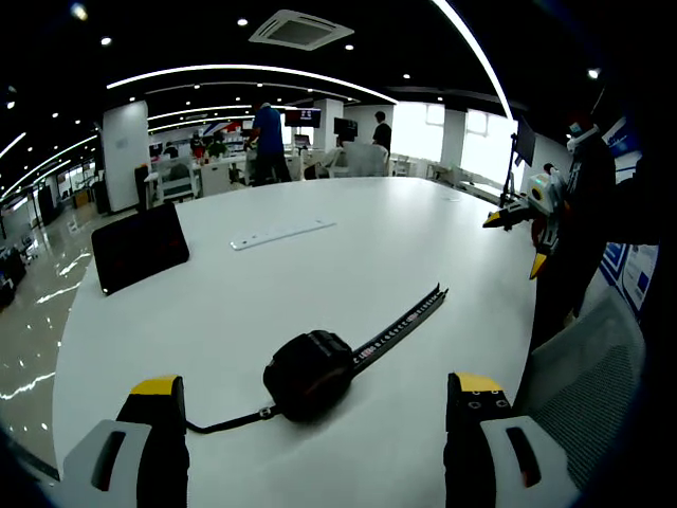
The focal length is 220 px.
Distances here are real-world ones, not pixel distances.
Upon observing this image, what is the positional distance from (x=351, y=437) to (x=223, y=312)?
0.250 metres

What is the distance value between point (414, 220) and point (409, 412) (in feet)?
2.163

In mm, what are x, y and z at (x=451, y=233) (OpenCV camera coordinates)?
(422, -127, 675)

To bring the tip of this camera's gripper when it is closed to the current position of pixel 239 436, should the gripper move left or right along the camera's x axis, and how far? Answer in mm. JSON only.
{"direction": "left", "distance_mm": 91}

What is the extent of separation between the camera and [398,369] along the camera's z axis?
254mm

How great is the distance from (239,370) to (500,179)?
568.4cm

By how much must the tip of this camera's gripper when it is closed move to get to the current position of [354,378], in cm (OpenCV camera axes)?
(3.0, 6.8, 12.8)

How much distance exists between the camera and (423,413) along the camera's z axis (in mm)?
201

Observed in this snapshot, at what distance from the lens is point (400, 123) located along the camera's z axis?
5.067 m

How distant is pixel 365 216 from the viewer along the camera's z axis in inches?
28.54

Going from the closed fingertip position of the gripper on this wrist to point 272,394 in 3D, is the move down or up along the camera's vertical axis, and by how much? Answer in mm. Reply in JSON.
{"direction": "down", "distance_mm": 51}

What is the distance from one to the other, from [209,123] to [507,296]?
713.9 cm

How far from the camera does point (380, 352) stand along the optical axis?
0.886 ft

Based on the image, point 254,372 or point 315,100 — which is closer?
point 254,372

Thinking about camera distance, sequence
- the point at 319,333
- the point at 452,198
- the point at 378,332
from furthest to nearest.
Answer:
1. the point at 452,198
2. the point at 378,332
3. the point at 319,333

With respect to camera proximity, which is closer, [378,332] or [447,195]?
[378,332]

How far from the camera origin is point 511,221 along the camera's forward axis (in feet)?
1.094

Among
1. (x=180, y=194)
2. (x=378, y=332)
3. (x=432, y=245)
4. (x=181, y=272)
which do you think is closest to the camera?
(x=378, y=332)

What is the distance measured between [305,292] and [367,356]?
157 mm

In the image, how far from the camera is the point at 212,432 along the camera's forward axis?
0.167m

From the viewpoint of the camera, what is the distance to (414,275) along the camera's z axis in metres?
0.435

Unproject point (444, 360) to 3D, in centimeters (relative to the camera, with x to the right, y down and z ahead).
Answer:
(16.3, 12.3, 26.3)

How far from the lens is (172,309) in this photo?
30.9 cm

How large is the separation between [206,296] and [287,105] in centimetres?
737.5

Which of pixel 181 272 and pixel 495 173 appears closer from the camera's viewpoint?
pixel 181 272

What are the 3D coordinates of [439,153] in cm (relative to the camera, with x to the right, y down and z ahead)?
(284.3, -293.1, 461.4)

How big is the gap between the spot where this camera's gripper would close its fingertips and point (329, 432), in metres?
0.126
